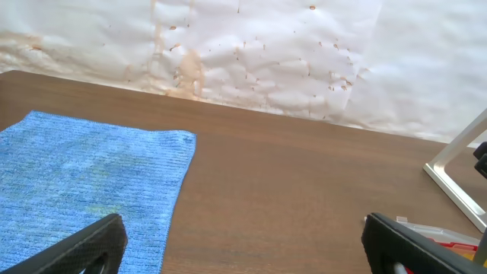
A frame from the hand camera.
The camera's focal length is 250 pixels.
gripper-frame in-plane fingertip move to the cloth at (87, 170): left 221 mm, then down 116 mm
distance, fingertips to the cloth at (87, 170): 318 mm
